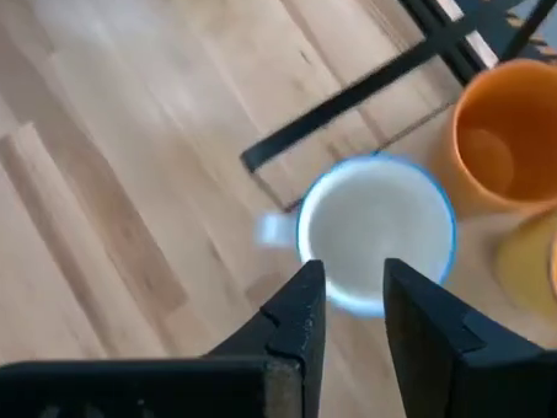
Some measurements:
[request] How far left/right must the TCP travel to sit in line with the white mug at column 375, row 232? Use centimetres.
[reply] right by 2.3 cm
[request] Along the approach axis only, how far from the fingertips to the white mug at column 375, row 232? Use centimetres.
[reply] around 12.1 cm
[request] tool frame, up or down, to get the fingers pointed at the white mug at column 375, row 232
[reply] down
